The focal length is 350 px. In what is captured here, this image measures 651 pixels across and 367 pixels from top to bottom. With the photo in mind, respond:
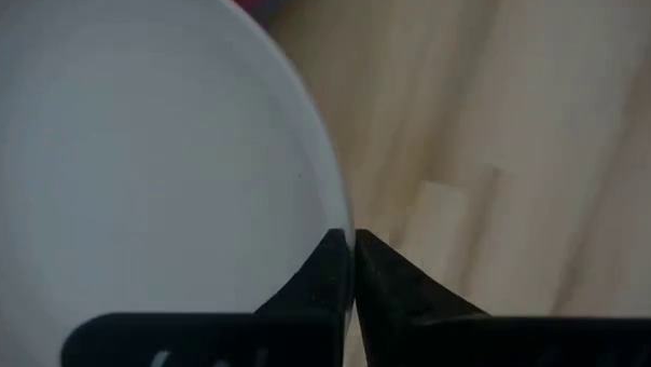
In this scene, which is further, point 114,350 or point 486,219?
point 486,219

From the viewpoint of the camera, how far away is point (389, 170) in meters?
0.309

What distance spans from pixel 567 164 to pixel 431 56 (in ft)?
0.452

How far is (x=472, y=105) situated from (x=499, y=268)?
13.9 centimetres

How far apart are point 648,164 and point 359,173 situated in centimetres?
21.9

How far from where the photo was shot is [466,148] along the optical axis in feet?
0.958

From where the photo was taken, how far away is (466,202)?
0.972 ft

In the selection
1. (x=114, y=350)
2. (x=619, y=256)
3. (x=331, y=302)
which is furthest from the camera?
(x=619, y=256)

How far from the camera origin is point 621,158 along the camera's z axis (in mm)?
265

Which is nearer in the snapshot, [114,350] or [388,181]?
[114,350]

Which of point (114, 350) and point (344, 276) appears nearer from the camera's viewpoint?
point (114, 350)

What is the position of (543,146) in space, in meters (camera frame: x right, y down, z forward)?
(0.174, -0.030, 0.277)

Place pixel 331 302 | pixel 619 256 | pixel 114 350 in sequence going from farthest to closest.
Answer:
pixel 619 256, pixel 331 302, pixel 114 350

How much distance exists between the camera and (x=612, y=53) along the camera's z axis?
10.23 inches

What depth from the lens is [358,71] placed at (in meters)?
0.308

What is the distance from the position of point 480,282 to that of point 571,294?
0.070 m

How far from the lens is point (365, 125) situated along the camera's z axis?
0.311 meters

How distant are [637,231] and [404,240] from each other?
176 millimetres

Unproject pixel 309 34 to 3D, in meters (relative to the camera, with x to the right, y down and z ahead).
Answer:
(-0.014, -0.135, 0.315)

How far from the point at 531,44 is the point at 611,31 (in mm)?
53

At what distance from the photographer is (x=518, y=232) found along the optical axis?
28.8cm

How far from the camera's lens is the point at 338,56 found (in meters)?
0.311

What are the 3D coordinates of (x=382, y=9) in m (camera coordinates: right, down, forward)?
(0.048, -0.148, 0.298)
